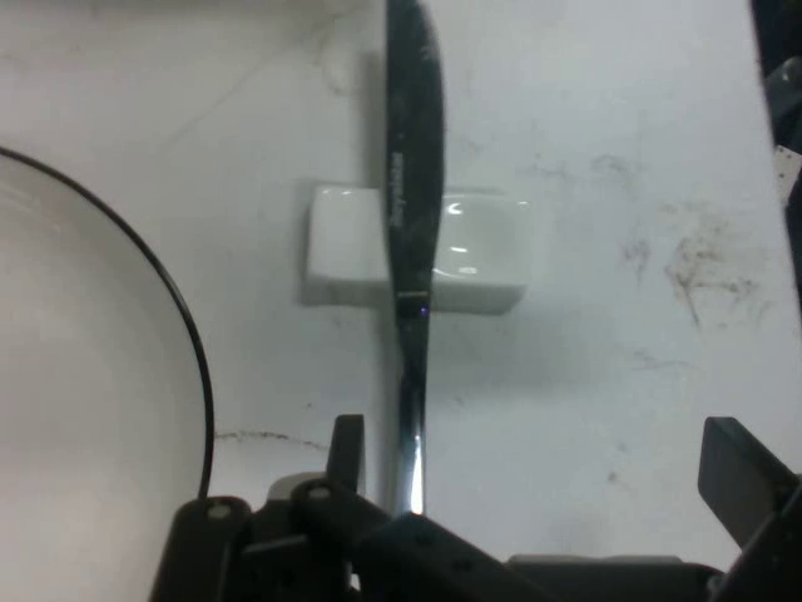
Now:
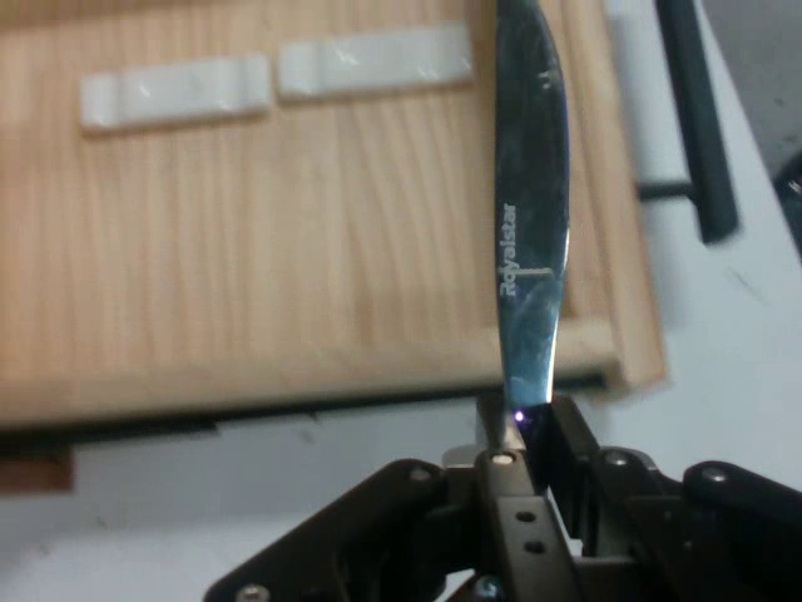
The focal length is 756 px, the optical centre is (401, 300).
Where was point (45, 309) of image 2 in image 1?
out of view
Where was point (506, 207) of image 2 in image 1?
moved
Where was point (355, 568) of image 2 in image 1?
on the gripper
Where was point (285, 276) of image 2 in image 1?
out of view
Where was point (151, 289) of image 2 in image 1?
out of view
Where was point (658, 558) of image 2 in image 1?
on the gripper
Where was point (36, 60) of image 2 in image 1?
out of view
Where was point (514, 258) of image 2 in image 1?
moved
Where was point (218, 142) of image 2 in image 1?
out of view
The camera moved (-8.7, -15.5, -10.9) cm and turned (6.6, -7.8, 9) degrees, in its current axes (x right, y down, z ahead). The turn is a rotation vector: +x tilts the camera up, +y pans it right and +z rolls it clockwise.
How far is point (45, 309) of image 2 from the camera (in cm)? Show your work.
Match in image 1: out of view, so can't triangulate
Estimated depth ~ 43.3 cm
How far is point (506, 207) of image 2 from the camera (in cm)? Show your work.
Match in image 1: it moved, so can't triangulate
Estimated depth ~ 18.0 cm
